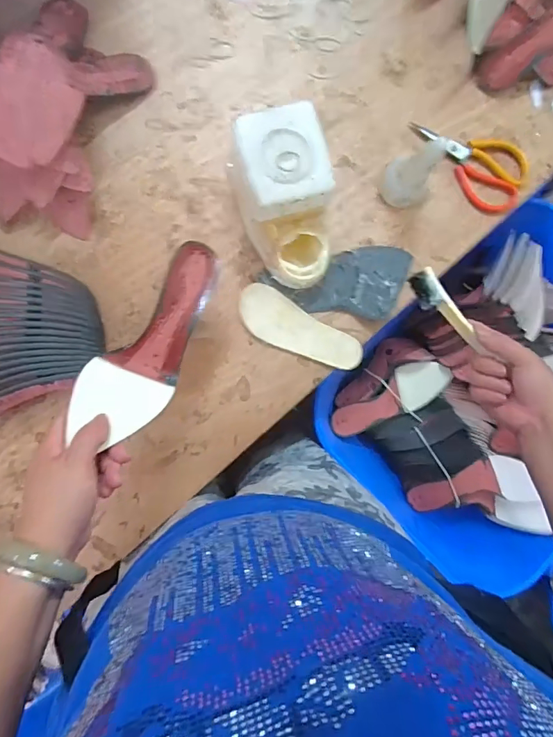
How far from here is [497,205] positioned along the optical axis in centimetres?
66.8

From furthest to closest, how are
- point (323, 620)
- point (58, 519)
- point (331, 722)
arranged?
point (58, 519) → point (323, 620) → point (331, 722)

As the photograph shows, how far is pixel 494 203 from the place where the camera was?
668mm

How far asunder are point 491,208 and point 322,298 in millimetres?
304

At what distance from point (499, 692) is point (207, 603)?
159 mm

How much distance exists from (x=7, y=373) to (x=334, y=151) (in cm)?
52.2

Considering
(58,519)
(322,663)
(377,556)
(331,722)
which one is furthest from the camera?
(58,519)

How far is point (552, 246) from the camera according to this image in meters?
0.830

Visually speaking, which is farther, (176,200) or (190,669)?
(176,200)

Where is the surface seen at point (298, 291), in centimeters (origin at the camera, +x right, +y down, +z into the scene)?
(3.2, -11.3, 64.6)

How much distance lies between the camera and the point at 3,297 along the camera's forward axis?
54.7 centimetres

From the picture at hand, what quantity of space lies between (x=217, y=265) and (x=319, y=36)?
399 mm

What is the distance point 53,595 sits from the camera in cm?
36.7

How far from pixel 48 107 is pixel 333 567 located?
561mm

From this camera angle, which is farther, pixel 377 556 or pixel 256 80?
pixel 256 80

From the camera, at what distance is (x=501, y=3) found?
0.577 metres

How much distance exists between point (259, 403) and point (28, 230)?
394mm

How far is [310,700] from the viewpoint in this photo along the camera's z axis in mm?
201

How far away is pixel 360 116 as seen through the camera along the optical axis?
2.105 ft

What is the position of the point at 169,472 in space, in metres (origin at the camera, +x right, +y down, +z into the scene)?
(-0.144, 0.138, 0.636)

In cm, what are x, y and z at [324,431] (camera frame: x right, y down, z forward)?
(8.3, 10.2, 77.6)

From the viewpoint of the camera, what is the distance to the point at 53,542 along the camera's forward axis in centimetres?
36.3

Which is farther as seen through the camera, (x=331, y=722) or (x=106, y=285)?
(x=106, y=285)
